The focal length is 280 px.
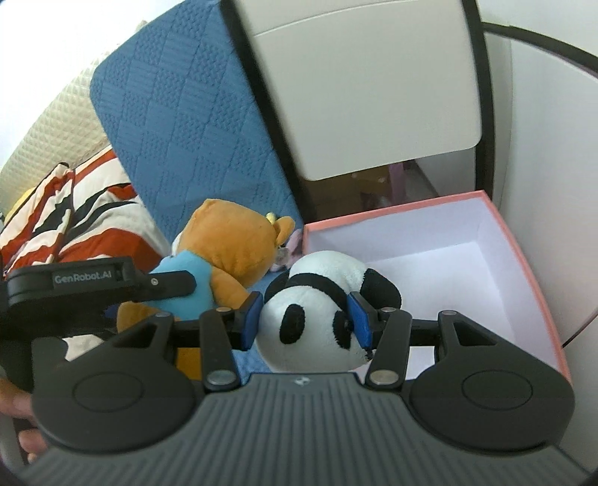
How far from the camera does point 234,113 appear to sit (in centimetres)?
35.8

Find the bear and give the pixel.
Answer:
(228, 243)

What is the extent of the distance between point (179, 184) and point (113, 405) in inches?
18.00

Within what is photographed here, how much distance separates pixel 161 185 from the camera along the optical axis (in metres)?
0.441

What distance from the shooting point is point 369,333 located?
0.096 metres

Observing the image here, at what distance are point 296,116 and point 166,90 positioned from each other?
21.8 centimetres

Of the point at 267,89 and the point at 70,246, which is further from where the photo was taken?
the point at 70,246

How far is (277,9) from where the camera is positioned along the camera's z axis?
0.841 feet

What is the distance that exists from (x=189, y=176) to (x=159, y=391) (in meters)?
0.439

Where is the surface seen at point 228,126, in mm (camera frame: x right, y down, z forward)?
(-116, -175, 371)

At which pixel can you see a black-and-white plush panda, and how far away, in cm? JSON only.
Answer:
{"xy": [314, 310], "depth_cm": 12.1}

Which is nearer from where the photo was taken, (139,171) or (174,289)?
(174,289)

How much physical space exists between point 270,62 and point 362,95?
0.129 meters

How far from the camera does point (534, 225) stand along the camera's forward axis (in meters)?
0.374

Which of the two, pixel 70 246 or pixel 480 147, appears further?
pixel 70 246

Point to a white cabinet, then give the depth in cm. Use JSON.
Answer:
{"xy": [359, 86], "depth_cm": 31.8}

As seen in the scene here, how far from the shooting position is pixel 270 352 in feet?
0.389

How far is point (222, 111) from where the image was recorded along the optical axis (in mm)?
358

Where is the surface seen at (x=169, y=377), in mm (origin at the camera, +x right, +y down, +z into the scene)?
(-33, 32, 55)

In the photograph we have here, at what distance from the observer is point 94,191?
66.3 cm

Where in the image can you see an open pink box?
(535, 284)
